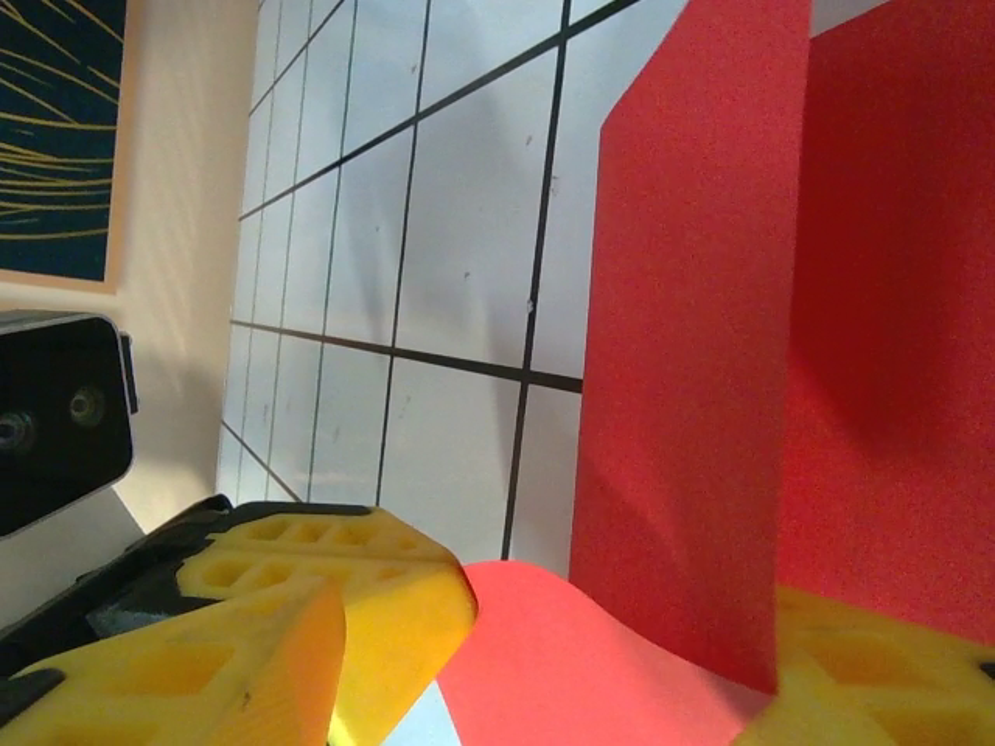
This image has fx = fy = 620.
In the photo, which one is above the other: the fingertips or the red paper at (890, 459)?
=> The red paper at (890, 459) appears above the fingertips in the photo.
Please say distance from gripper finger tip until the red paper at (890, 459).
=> Around 6.5 cm to the red paper at (890, 459).
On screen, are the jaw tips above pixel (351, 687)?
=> Yes.
